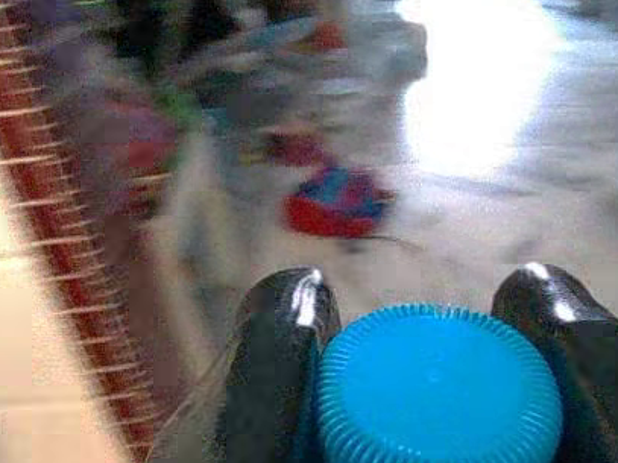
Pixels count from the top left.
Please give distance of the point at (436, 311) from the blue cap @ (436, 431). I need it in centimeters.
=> 2.0
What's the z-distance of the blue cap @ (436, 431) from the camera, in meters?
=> 0.063
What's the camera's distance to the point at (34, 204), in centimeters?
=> 62.9
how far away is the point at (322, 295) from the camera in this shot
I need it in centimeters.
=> 8.9
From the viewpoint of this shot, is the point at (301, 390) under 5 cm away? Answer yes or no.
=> No.
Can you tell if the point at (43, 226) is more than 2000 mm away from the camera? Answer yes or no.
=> No.
